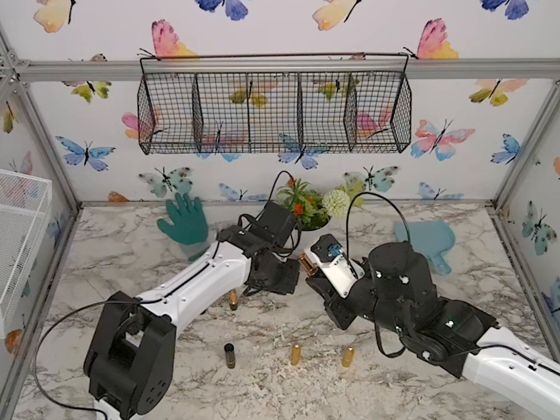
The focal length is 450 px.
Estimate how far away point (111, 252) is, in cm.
114.5
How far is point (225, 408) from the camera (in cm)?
88.0
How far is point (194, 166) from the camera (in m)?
1.183
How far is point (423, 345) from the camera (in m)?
0.537
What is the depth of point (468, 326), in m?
0.536
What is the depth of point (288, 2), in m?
0.875
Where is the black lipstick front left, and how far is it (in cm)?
(231, 358), 90.7 cm
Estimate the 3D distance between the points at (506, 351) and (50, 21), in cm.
97.7
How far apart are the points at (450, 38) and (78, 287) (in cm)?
99.5
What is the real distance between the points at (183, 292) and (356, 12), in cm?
67.4
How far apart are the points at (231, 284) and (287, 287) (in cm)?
19.8
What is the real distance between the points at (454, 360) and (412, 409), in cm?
40.3
